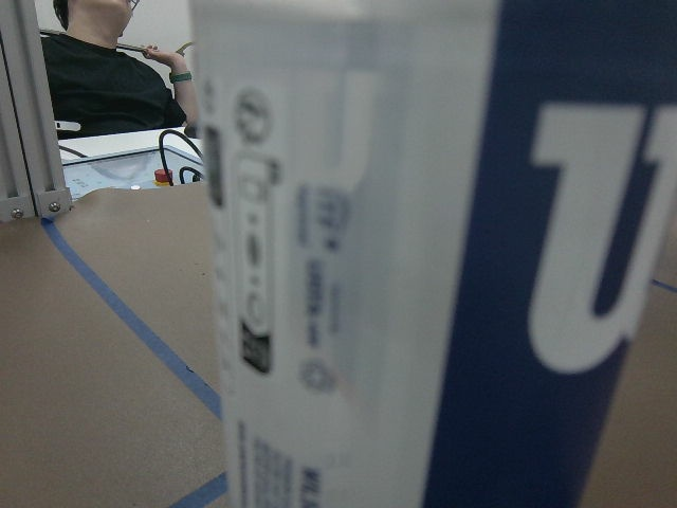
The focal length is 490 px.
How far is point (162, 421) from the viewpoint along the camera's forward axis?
0.878ft

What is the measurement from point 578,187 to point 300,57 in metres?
0.04

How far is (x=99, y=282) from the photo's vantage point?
1.281 ft

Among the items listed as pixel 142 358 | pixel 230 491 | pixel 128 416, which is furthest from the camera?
pixel 142 358

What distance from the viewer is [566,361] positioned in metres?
0.09

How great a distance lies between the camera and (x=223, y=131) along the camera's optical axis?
0.08m

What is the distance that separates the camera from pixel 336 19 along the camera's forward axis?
0.07 metres

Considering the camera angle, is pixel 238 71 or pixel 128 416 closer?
pixel 238 71

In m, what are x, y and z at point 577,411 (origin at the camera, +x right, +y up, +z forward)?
(0.047, -0.031, 0.096)

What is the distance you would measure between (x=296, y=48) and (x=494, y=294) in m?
0.05

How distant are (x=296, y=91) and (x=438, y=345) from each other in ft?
0.14

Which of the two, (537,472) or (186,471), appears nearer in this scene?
(537,472)

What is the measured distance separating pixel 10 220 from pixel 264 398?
48.0 centimetres

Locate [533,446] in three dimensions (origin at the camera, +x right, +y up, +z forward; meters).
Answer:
(0.036, -0.035, 0.090)

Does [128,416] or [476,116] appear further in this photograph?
[128,416]

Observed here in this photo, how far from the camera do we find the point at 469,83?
0.209ft

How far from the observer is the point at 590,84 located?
6.5cm

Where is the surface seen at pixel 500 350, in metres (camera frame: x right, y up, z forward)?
(0.025, -0.015, 0.077)

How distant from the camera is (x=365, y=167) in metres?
0.07

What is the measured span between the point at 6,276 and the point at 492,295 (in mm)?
424

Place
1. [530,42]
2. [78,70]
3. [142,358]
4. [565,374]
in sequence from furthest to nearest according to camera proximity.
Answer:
1. [78,70]
2. [142,358]
3. [565,374]
4. [530,42]

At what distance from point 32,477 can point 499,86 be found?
26.7 centimetres

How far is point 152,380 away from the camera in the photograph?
0.970ft
